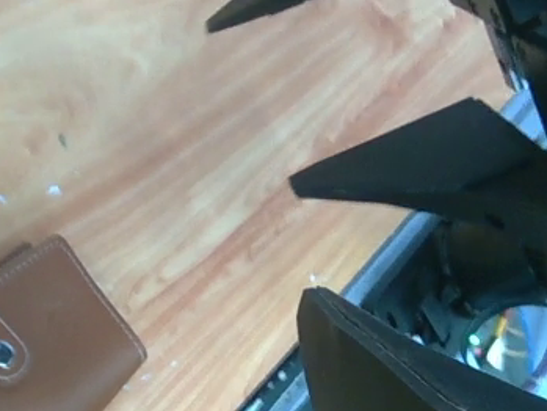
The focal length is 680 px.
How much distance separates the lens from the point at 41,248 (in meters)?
0.254

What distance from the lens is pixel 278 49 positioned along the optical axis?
1.414 feet

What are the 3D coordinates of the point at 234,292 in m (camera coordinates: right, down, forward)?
(-0.021, 0.045, 0.351)

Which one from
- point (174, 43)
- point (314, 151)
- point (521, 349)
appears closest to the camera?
point (174, 43)

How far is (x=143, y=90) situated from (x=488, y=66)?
0.376 metres

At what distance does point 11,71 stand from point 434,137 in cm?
18.1

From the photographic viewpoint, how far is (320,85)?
0.452 meters

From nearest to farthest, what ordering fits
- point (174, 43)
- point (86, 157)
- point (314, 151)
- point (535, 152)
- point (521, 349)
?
1. point (535, 152)
2. point (86, 157)
3. point (174, 43)
4. point (314, 151)
5. point (521, 349)

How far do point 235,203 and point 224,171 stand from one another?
1.8 cm

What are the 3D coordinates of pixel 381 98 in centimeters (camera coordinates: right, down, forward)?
(7.2, -7.4, 49.7)

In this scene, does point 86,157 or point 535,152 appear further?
point 86,157

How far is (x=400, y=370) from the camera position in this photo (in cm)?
10.1

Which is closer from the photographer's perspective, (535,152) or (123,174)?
(535,152)

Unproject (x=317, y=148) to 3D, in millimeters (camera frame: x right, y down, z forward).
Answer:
(25, -35, 431)

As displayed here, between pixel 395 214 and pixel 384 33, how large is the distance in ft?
0.466

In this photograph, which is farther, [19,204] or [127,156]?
[127,156]

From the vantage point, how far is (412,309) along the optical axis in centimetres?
44.2

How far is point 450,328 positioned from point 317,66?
7.37 inches

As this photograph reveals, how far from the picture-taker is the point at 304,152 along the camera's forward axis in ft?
1.381

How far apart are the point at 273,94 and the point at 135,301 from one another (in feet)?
0.548

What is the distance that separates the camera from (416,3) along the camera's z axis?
568 mm

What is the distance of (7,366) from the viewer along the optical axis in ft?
0.751

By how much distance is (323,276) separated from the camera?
15.87 inches
